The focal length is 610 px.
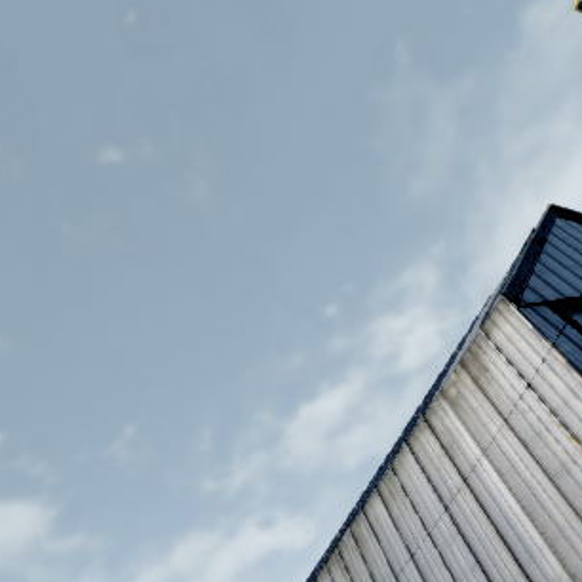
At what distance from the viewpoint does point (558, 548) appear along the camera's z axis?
17301 mm

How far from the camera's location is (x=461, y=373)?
21288 mm

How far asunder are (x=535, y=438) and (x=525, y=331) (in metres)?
3.24

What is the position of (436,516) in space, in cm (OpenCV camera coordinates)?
(526, 822, 2177)

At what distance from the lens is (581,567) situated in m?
16.6

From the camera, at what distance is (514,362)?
19281 mm

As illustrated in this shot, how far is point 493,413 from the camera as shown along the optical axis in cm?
1984

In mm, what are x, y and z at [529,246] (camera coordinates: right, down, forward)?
(9760, -1730, 25251)

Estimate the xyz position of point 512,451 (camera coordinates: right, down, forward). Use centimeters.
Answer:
(695, 511, 1904)

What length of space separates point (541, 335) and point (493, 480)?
198 inches

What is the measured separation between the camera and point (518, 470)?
739 inches

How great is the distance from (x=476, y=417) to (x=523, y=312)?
382 cm

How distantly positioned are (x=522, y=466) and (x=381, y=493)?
24.7 ft

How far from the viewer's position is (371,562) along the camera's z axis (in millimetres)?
24925

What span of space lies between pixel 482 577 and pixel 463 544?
3.86 ft

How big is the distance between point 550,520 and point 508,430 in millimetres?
2849

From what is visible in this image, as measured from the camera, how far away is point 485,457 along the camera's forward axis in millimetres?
19973

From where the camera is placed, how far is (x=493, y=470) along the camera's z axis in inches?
774
